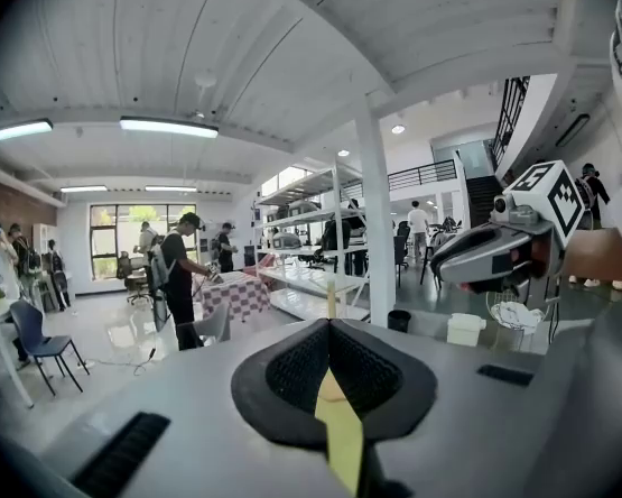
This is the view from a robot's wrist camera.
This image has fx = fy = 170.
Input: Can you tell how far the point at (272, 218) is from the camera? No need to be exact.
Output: 9 feet
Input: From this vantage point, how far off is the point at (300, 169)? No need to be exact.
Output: 24 feet
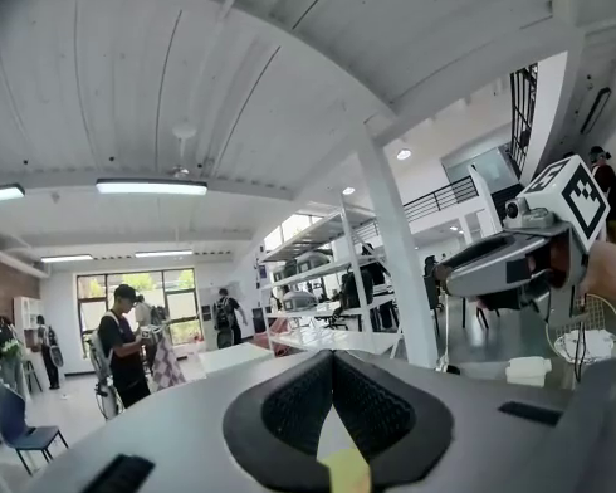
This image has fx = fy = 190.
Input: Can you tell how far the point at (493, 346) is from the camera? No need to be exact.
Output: 4 feet
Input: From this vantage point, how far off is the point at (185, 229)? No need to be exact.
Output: 12 feet
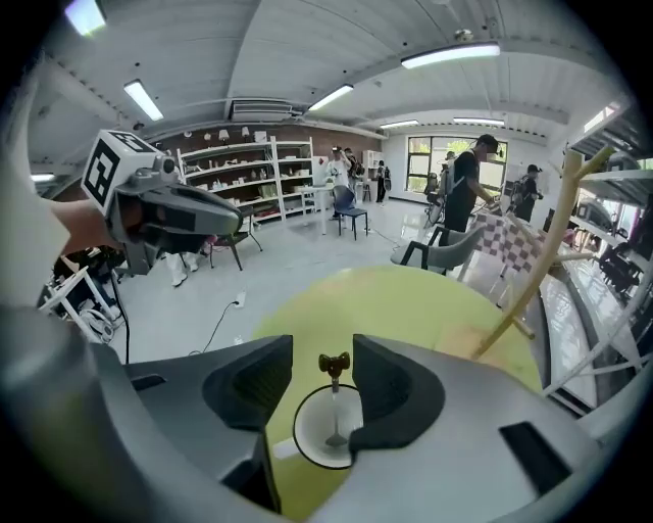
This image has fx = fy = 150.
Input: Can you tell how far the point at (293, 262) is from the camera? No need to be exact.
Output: 7 feet
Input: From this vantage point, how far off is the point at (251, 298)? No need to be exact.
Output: 5 feet
